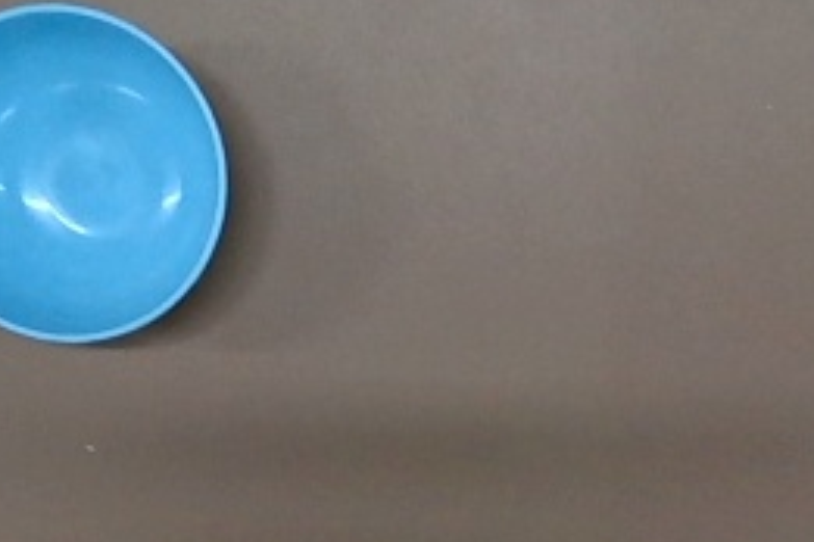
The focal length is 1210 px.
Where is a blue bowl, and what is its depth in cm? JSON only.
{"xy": [57, 154], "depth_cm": 53.0}
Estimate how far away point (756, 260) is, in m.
0.546
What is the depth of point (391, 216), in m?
0.545
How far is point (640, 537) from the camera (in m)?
0.572
